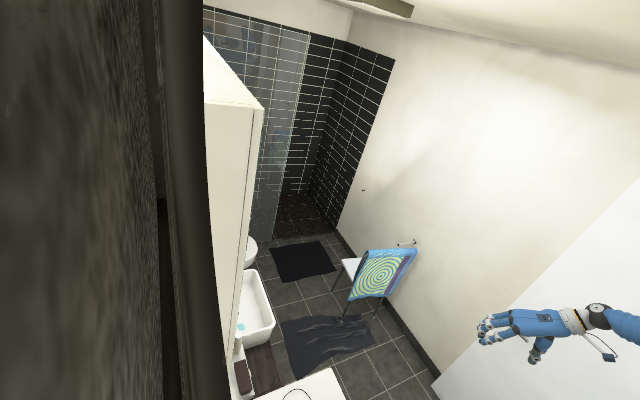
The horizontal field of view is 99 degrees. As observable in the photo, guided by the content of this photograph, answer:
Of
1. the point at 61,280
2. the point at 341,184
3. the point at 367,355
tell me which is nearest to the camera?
the point at 61,280

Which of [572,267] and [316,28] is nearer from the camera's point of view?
[572,267]

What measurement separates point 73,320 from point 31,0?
0.322 meters

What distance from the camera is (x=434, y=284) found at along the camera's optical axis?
2188 millimetres

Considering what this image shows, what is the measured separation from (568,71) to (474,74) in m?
0.509

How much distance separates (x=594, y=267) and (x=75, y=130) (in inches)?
74.69

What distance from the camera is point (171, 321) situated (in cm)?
211.3

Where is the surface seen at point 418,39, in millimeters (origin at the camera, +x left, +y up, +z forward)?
(-775, 1262, 2168)

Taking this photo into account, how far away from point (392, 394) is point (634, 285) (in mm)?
1615

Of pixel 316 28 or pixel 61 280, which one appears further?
pixel 316 28

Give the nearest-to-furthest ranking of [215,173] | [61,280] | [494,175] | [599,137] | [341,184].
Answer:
[61,280] → [215,173] → [599,137] → [494,175] → [341,184]

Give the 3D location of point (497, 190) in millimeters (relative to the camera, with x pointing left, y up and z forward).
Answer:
(-1111, 59, 1726)

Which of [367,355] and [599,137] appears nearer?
[599,137]

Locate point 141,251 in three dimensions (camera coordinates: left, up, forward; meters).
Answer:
(0.695, -0.200, 1.073)

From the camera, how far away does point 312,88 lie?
3.133 metres

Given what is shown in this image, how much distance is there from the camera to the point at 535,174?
1.543 metres

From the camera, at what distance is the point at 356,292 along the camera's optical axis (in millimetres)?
2238

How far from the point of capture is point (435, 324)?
2.204 m

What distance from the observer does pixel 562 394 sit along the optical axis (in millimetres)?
1436

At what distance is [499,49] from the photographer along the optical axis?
5.455 feet

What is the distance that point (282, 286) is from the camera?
8.605 ft

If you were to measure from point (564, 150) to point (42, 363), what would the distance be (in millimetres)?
1953

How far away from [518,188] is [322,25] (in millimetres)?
2356
